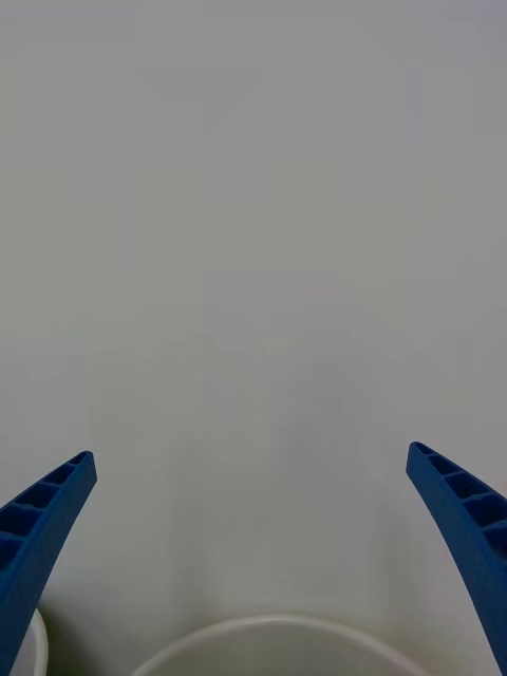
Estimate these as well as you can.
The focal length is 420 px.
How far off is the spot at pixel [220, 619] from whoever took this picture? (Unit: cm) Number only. 25.3
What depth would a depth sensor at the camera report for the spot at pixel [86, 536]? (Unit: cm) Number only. 25.6
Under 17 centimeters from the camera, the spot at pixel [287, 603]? no
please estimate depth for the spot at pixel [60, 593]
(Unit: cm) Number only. 26.6
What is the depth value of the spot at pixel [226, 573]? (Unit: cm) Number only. 24.4
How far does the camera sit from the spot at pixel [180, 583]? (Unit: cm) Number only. 25.1
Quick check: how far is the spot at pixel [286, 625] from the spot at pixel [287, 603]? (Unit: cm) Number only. 1.2
